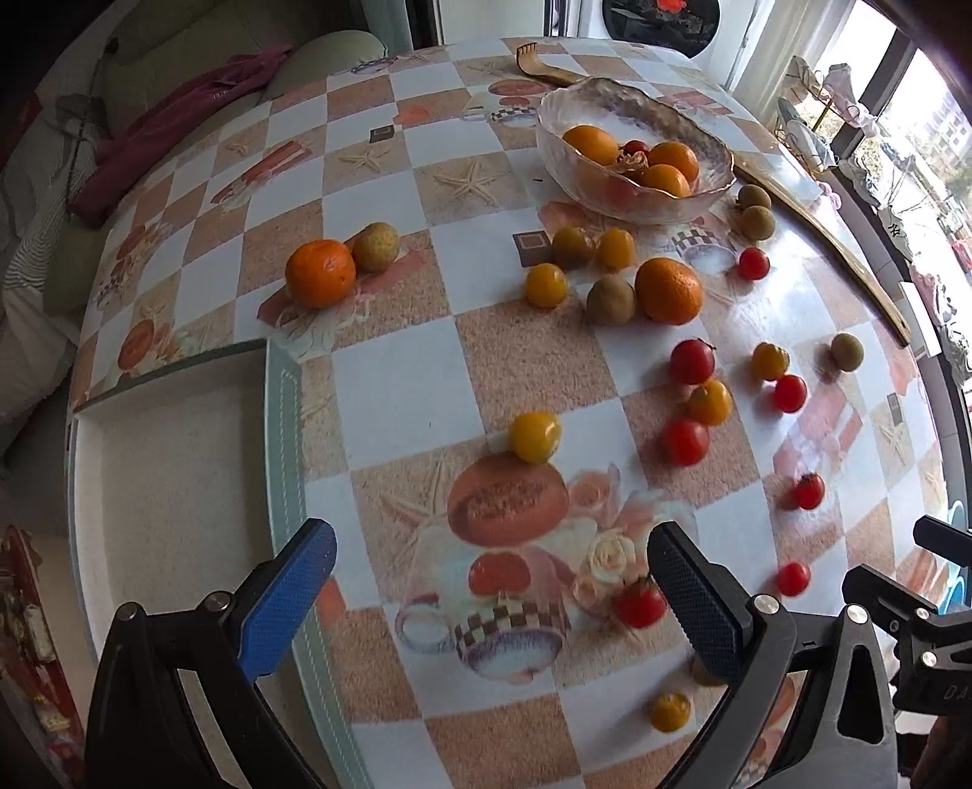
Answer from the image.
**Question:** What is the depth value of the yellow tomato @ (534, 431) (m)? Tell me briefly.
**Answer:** Its depth is about 0.150 m.

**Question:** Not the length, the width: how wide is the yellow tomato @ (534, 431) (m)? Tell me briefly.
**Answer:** Looks like 0.021 m.

